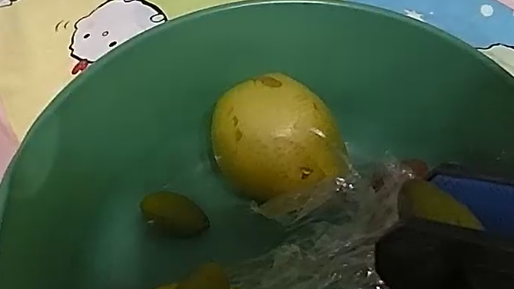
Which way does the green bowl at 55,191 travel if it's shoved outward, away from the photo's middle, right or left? Left.
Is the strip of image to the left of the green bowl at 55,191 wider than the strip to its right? No.
